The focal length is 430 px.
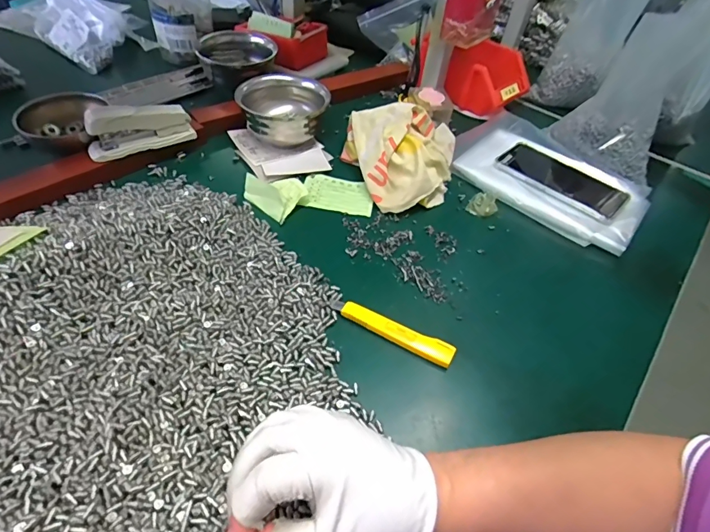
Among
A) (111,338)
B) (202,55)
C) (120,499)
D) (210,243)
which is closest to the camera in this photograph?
(120,499)

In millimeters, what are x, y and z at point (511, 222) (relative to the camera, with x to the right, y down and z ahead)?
(198, -55, 540)

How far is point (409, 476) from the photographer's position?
0.821 ft

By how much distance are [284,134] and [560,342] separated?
1.382ft

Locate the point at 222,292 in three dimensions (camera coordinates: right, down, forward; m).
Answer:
(-0.131, 0.026, 0.422)

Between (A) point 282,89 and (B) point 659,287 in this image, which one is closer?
(B) point 659,287

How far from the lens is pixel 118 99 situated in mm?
656

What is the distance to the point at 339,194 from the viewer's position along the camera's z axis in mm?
549

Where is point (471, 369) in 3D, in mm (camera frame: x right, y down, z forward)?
(107, 96, 392)

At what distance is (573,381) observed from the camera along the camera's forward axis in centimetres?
40.0

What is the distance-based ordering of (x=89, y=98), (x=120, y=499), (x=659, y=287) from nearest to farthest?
(x=120, y=499)
(x=659, y=287)
(x=89, y=98)

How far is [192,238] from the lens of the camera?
45.3 cm

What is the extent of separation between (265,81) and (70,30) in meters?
0.41

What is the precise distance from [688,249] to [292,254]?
1.628ft

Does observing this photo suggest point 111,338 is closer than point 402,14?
Yes

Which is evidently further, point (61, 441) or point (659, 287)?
point (659, 287)

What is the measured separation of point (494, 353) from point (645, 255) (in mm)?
286

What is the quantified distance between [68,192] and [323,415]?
0.44 meters

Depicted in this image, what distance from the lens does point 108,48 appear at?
0.71 meters

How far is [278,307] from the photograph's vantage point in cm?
41.7

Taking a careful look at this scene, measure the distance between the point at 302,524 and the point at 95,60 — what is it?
789 millimetres

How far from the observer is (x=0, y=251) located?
397 mm

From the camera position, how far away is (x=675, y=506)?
0.28 m
